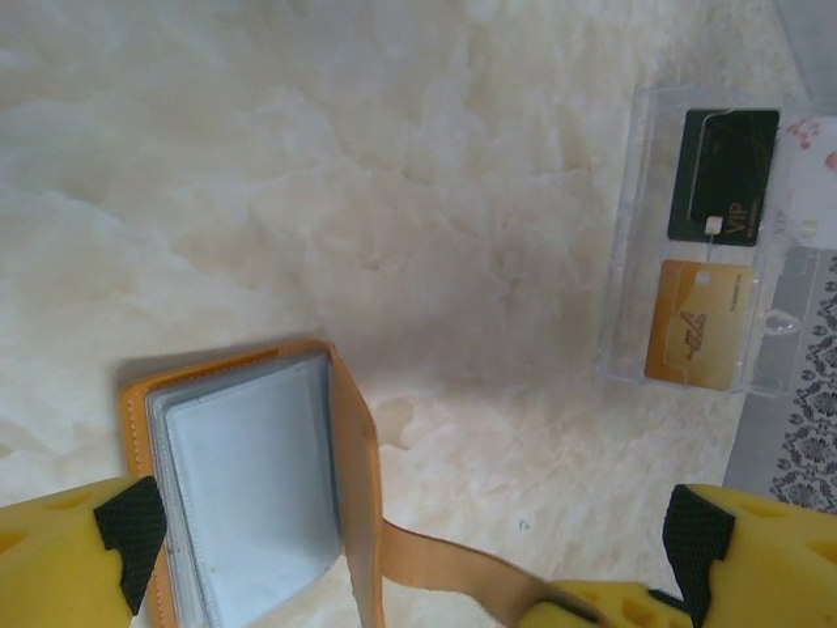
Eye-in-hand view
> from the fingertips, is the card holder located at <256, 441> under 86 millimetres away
No.
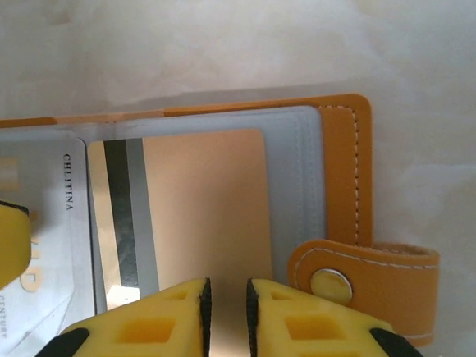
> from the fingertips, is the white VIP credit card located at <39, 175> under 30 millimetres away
No.
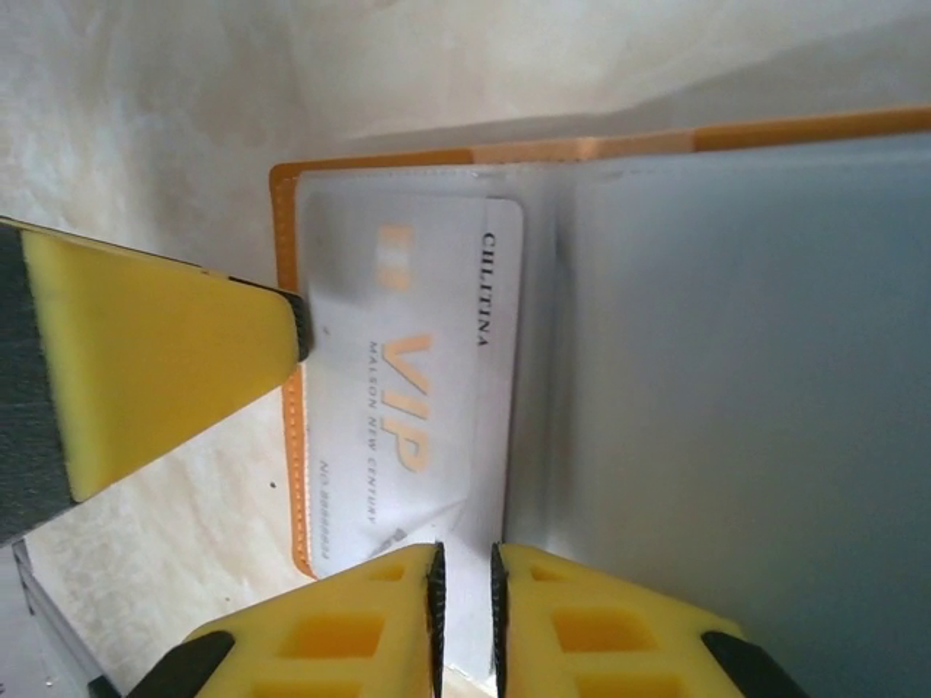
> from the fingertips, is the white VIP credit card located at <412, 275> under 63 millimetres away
Yes.
